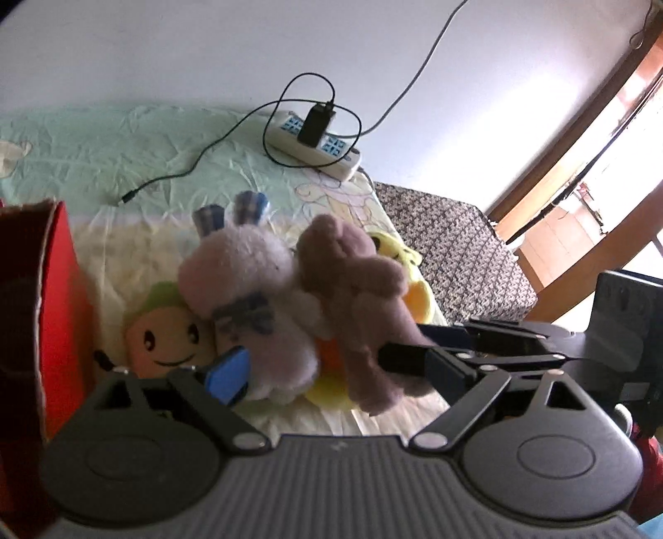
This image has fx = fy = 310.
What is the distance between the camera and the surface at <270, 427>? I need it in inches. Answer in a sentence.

Measured from the camera, the surface at <270, 427> is 9.1 inches away.

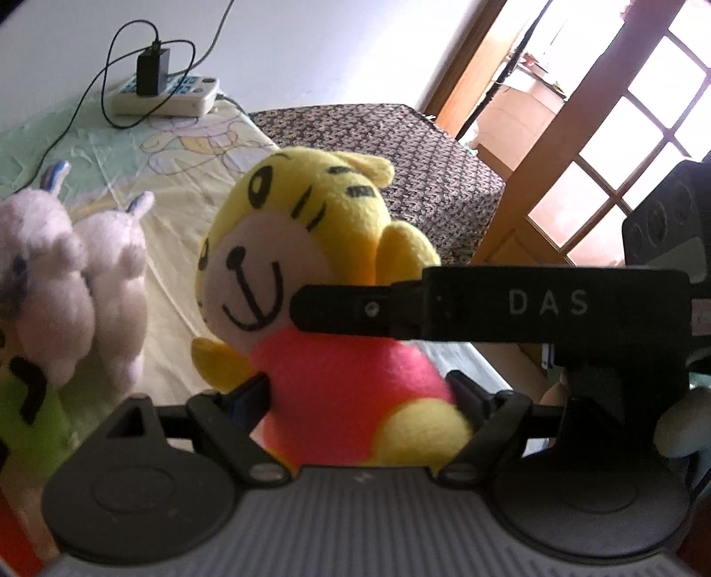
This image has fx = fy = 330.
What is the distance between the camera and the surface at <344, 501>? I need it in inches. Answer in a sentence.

Measured from the camera, the surface at <344, 501> is 2.1 inches away.

